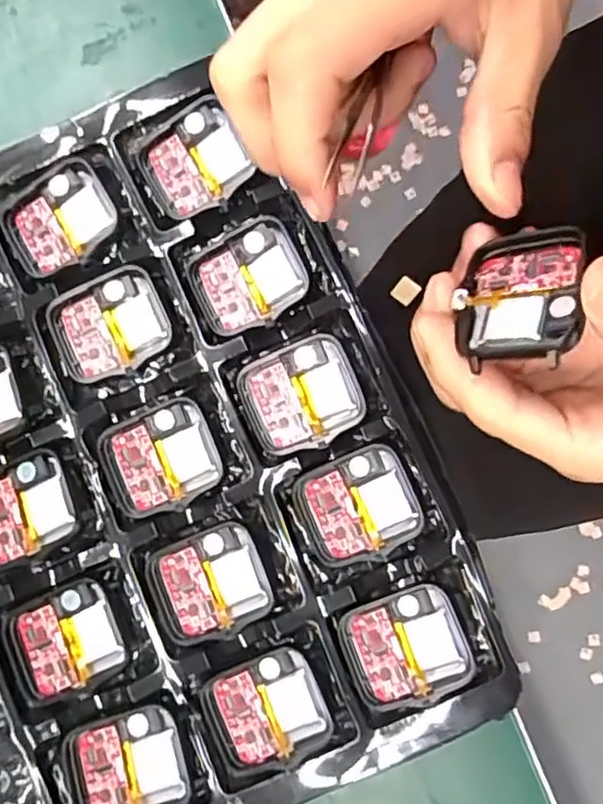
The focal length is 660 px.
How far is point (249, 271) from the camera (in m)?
0.246
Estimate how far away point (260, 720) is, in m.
0.230
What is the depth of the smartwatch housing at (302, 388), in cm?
24.3
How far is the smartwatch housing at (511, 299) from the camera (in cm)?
19.9
